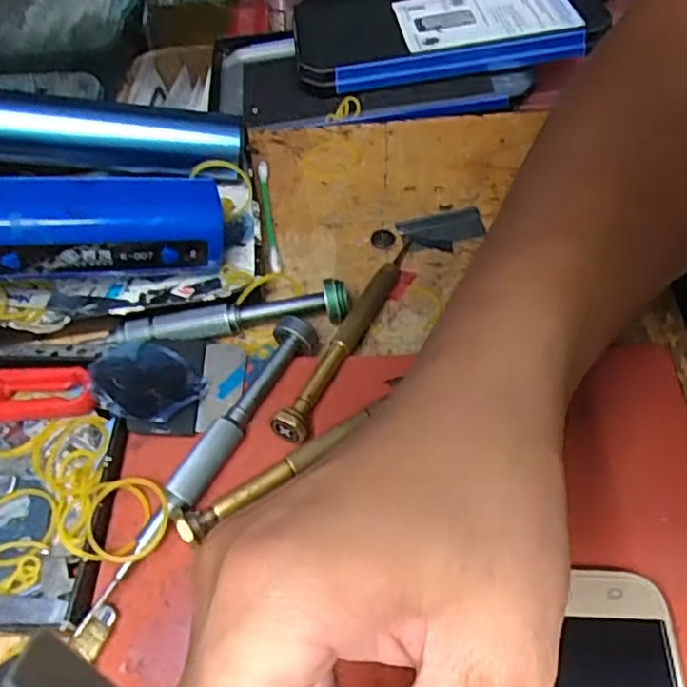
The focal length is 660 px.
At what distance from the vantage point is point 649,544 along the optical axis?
0.690 ft

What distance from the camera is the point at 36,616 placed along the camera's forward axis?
20.4 centimetres

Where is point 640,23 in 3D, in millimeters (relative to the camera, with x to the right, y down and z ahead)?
(119, -128, 263)

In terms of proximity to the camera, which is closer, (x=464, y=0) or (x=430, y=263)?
(x=430, y=263)

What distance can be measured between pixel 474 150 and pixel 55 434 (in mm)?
229

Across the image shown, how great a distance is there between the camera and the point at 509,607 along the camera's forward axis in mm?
140

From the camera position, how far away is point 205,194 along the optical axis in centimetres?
27.1

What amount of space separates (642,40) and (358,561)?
0.236 meters

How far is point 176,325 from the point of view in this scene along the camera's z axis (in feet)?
0.861

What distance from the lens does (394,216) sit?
304 mm

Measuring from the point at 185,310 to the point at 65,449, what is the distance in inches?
2.72

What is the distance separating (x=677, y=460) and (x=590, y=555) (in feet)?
0.162

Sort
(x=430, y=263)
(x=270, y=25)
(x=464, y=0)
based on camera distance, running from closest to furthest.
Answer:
1. (x=430, y=263)
2. (x=464, y=0)
3. (x=270, y=25)

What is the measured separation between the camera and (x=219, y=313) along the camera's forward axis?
0.863 ft

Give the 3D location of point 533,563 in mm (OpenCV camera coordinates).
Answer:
(42, 48, 144)

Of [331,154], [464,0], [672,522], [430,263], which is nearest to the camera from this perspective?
[672,522]

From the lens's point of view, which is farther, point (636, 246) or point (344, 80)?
point (344, 80)

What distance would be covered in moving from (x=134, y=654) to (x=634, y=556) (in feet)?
0.523

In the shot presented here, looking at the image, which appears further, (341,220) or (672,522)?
(341,220)

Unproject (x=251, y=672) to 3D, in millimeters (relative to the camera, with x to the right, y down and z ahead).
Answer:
(-17, 62, 124)

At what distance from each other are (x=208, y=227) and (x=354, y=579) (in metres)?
0.174

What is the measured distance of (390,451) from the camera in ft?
0.507

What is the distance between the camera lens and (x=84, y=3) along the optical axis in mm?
557
